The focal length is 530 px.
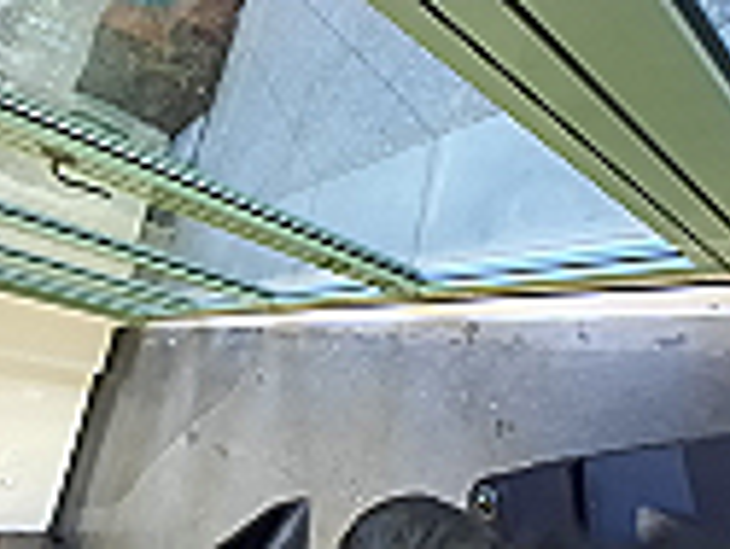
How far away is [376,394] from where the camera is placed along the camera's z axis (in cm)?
173.4

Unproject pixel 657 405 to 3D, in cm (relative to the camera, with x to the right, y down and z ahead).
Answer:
(59.2, 26.7, 103.4)

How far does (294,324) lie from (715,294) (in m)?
1.65

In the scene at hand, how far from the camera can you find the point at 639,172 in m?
0.71

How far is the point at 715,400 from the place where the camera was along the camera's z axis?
0.95 meters

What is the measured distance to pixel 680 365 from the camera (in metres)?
1.02

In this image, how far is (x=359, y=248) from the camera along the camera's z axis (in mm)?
1447

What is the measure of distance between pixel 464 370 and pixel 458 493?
322 mm

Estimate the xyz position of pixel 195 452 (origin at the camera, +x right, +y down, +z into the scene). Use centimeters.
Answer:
(-82.3, 87.3, 264.8)

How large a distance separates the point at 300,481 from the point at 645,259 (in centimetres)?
139.3

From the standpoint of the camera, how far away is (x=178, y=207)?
124.9 centimetres

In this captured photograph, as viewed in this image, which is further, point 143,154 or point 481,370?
point 481,370

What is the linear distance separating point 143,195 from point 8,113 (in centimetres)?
29.2

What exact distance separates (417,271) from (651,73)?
1.10 meters

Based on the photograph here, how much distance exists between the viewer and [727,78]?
53.6 cm

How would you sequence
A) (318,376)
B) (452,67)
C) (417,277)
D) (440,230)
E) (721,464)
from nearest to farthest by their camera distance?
(452,67) < (721,464) < (440,230) < (417,277) < (318,376)

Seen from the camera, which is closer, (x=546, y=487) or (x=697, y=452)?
(x=697, y=452)

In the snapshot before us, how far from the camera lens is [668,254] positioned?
1013mm

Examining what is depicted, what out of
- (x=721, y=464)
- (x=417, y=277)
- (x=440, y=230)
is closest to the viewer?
(x=721, y=464)

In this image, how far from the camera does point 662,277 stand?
1.06 metres

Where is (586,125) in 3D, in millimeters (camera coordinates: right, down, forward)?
(272, -183, 631)

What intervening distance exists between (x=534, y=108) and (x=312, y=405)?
1.59 m

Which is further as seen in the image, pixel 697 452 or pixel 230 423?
pixel 230 423
